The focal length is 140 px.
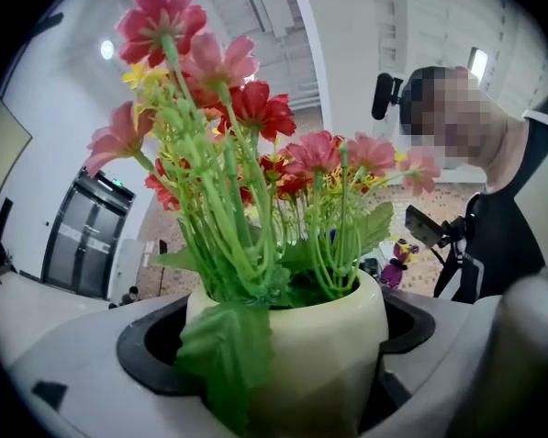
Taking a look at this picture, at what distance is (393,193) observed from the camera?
1431 mm

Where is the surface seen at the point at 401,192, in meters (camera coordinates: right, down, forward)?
(1.656, -0.367, 1.392)

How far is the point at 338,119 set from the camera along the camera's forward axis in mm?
990

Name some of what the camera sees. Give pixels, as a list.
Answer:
- flower pot (322, 362)

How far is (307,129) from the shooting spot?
2.586m

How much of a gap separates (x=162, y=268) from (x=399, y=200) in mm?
4108

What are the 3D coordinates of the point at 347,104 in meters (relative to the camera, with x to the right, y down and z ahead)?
(0.567, -0.930, 0.845)

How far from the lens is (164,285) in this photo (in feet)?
6.842

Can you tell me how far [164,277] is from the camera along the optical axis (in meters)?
2.159

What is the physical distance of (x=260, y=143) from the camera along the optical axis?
2859mm

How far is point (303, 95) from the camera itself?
117.18 inches

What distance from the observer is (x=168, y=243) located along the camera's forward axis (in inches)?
98.63
